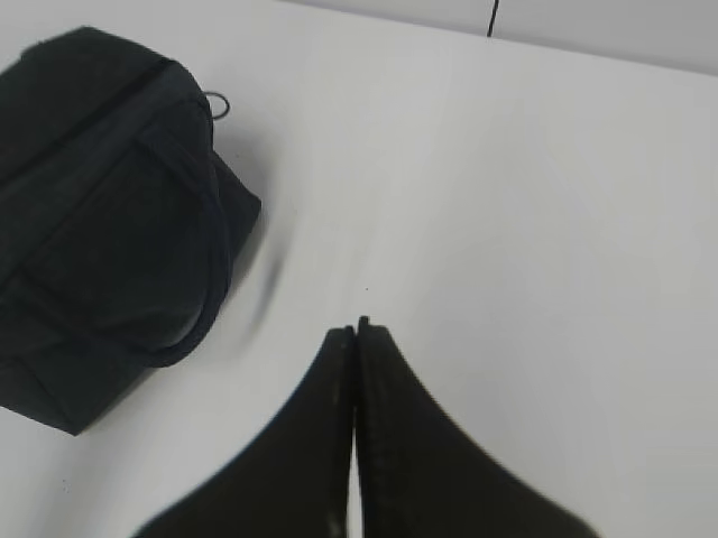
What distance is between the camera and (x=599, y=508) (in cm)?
37.4

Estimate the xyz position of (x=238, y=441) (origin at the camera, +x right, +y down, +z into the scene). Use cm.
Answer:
(-9.1, 14.2, 40.7)

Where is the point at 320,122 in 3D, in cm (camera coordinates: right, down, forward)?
(-4.1, -12.5, 54.4)

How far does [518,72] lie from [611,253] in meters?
0.213

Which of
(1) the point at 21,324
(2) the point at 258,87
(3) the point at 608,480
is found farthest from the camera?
(2) the point at 258,87

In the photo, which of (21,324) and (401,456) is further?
(21,324)

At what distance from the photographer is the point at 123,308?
12.45 inches

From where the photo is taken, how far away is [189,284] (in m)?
0.350

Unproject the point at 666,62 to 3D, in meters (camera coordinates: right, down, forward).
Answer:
(0.299, -0.183, 0.544)

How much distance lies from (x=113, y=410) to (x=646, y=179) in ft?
1.589

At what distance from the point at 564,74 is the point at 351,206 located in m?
0.259

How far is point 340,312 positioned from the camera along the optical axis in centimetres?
45.0

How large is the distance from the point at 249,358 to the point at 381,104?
0.916 ft

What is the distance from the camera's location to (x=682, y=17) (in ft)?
1.636

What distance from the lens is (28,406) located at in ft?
1.227

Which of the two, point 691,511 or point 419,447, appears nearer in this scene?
point 419,447

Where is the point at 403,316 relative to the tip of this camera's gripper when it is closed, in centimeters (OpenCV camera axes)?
(3.5, 3.0, 32.4)

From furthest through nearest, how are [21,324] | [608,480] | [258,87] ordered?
[258,87]
[608,480]
[21,324]

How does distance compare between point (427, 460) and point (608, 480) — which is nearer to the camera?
point (427, 460)

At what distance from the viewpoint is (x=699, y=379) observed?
41.0cm

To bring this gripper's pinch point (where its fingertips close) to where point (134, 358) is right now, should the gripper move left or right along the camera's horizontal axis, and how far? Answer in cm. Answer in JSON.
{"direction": "left", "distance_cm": 12.6}

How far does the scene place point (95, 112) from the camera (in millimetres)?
323

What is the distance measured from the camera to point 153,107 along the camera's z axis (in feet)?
1.093

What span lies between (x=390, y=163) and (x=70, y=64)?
273 mm

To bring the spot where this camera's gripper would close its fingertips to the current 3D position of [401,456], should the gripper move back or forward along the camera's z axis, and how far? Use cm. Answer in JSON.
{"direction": "back", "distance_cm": 4.9}

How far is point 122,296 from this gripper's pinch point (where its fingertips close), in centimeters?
23.6
